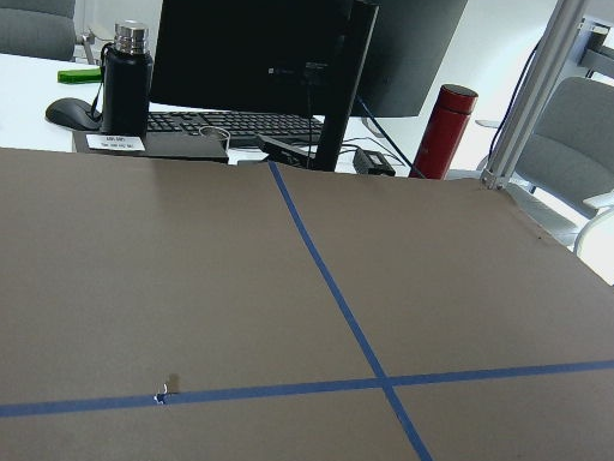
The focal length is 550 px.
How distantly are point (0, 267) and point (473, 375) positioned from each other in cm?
43.8

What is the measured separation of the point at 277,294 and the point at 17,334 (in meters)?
0.232

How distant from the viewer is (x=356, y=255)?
2.112 ft

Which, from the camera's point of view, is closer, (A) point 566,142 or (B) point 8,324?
(B) point 8,324

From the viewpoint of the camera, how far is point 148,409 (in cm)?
39.7

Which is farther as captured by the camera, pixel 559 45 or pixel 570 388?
pixel 559 45

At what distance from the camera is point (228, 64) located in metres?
0.814

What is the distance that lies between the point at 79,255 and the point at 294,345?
223mm

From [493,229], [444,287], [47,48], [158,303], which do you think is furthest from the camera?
[47,48]

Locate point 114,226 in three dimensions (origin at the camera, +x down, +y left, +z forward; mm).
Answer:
(-4, 203, 577)

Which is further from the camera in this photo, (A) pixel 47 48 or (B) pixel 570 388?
(A) pixel 47 48

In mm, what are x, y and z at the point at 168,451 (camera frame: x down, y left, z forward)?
(149, 93, 373)

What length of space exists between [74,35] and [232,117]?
125.6 cm

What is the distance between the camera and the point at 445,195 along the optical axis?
0.849 metres

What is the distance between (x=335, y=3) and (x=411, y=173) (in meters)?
0.327

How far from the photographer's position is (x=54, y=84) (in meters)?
1.110

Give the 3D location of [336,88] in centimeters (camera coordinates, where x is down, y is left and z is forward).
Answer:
(-21.5, -4.4, 83.5)

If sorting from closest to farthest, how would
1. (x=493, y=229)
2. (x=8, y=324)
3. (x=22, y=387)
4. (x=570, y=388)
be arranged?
(x=22, y=387)
(x=8, y=324)
(x=570, y=388)
(x=493, y=229)

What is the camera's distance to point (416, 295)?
60.5 cm

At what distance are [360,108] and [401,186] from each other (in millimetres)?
205

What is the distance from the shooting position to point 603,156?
1.960 m

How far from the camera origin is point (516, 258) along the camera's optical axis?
0.731 m

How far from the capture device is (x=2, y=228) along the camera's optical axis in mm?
530
